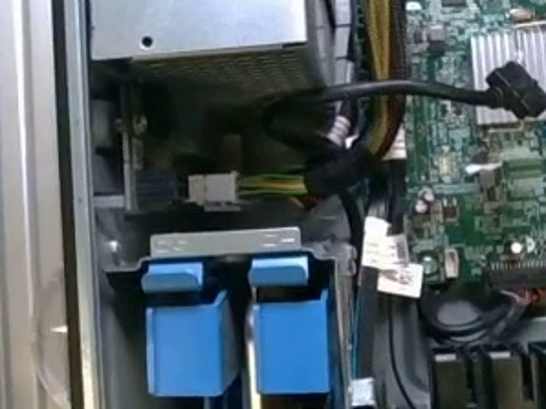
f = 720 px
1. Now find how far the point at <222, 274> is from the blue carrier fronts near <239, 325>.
around 1.8 cm
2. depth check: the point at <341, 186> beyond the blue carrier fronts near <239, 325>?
yes
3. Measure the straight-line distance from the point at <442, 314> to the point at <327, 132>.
around 10.3 cm
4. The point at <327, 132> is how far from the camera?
around 34.8 cm
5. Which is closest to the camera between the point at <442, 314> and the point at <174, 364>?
the point at <174, 364>
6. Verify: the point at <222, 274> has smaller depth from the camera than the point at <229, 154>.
yes
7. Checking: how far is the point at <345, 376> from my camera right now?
around 21.5 cm
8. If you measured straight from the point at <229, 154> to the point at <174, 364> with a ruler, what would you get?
around 14.7 cm
